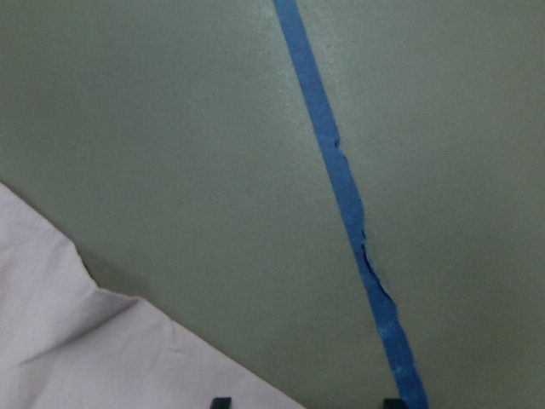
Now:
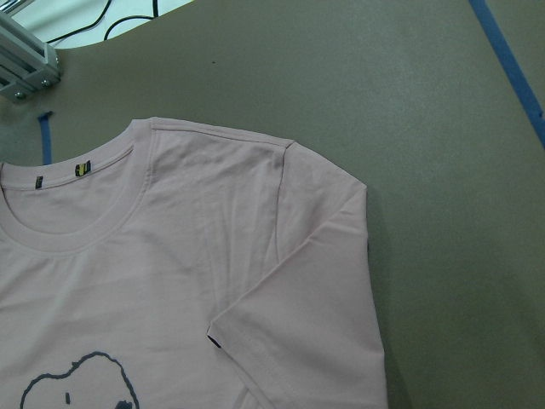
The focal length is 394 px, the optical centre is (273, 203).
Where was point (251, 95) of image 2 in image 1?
out of view
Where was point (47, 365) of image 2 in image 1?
out of view
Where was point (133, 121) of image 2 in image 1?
out of view
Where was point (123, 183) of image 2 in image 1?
out of view
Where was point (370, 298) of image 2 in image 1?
out of view
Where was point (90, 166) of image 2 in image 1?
out of view
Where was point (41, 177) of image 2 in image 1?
out of view
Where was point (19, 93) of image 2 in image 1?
out of view
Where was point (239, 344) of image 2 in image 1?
out of view
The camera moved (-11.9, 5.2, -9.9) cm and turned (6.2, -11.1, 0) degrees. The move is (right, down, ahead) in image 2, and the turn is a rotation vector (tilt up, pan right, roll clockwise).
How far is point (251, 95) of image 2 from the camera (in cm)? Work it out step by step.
Same point in image 1: out of view, so can't triangulate
Depth ≈ 33.8 cm
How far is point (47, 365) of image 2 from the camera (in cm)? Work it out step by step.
Same point in image 1: out of view, so can't triangulate
Depth ≈ 32.3 cm
